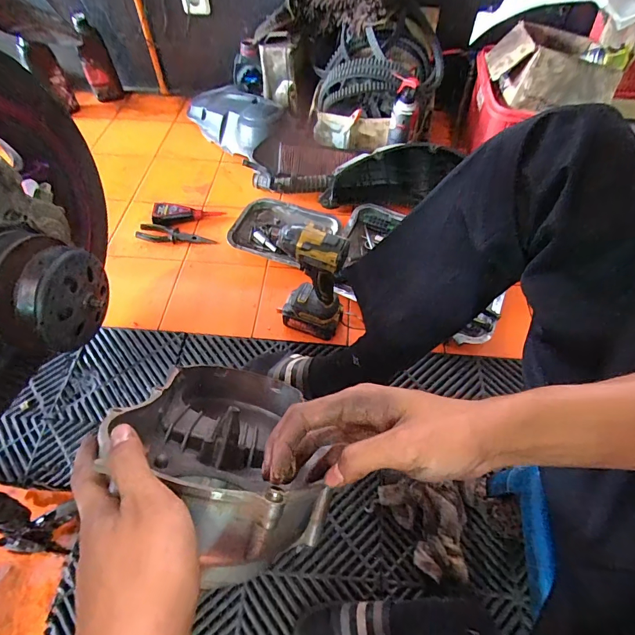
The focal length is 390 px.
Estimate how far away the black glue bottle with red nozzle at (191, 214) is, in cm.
99.2
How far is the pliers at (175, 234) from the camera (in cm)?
95.9
